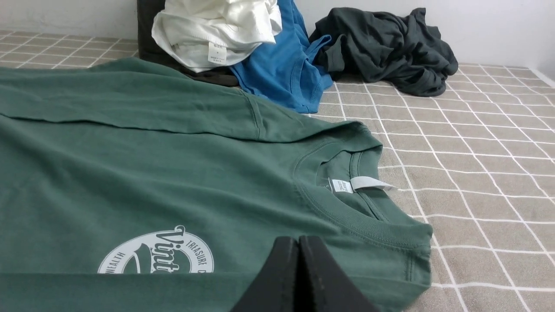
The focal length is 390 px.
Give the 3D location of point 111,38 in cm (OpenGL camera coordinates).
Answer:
(-32.5, 23.3, -73.8)

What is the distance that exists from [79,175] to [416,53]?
50.4 centimetres

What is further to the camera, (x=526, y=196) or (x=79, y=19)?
(x=79, y=19)

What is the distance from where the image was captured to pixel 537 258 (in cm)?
33.4

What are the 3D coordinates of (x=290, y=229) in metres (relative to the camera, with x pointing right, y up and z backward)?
(0.004, -0.058, -0.346)

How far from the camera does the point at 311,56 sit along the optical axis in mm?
596

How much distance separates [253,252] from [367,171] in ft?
0.559

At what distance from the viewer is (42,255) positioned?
0.990ft

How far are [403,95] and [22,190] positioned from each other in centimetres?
50.3

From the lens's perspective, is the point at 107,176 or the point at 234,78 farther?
the point at 234,78

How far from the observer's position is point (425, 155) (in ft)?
1.518

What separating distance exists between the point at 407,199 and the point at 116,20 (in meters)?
0.613

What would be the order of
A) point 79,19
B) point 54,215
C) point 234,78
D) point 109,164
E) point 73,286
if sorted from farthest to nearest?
point 79,19 → point 234,78 → point 109,164 → point 54,215 → point 73,286

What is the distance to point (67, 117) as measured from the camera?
0.456m

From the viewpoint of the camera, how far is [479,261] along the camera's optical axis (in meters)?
0.329

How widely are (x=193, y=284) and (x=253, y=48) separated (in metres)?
0.381

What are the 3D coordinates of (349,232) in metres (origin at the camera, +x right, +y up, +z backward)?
(0.056, -0.061, -0.346)

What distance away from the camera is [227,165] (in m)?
0.416

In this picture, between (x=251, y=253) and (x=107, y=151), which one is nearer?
(x=251, y=253)

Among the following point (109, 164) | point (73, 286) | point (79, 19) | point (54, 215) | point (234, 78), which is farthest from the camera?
point (79, 19)

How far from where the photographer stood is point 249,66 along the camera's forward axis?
22.79 inches

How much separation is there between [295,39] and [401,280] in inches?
16.42

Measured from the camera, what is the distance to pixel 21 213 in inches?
13.21
